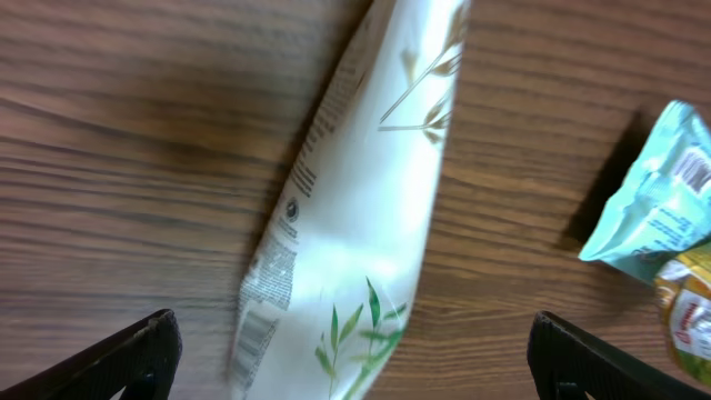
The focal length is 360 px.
Operator question: how far should I jog the arm left/right and up/down to center on the barcode at (692, 168)?
a) right: 17.0 centimeters; up: 1.1 centimeters
b) left: 17.0 centimeters; up: 1.1 centimeters
a)
How far does the white tube sit to either side of the jaws?
left: 0.8 centimeters
Along the gripper's forward direction, how far do the fingertips have left to the white tube?
a) 2.8 centimeters
b) 6.1 centimeters
a)
How far is the barcode at (692, 168) beyond where the jaws currently end, along the gripper axis?
a) 14.7 centimeters
b) 6.6 centimeters
c) 4.4 centimeters
d) 9.8 centimeters
d)
